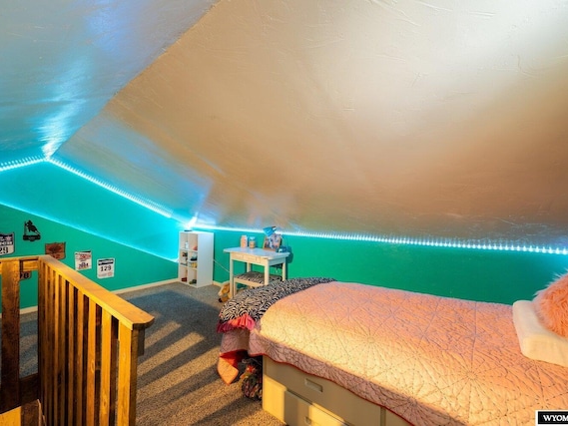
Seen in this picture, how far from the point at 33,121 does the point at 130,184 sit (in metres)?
1.91

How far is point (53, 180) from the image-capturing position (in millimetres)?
3568

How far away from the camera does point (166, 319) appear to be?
3.05 m

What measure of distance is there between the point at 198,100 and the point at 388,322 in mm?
1592

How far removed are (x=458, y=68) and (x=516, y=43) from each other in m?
0.17

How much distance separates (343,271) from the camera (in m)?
3.10

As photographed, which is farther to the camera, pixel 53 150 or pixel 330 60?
pixel 53 150

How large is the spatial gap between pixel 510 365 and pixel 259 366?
1431 mm

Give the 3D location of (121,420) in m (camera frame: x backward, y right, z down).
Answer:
(-0.85, -0.49, 0.63)

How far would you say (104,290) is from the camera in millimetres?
1091

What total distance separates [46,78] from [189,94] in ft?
2.01

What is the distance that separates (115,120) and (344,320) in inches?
82.2

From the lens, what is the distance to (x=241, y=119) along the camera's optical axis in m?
1.65

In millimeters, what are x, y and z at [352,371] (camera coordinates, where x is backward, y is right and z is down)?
(-1273, 312, 720)

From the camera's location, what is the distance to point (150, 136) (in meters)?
2.20

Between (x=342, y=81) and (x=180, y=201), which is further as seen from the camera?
(x=180, y=201)

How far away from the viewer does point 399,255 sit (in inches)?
105

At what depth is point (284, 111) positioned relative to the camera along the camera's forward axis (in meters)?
1.48

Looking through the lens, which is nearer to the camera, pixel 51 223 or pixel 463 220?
pixel 463 220

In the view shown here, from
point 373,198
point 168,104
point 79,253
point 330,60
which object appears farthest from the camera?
point 79,253

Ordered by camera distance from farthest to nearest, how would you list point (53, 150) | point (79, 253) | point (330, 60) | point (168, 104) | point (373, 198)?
point (79, 253), point (53, 150), point (373, 198), point (168, 104), point (330, 60)

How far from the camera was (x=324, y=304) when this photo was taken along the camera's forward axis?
1.72m

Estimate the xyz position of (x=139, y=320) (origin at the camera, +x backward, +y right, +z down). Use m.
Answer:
(-0.81, -0.41, 0.31)
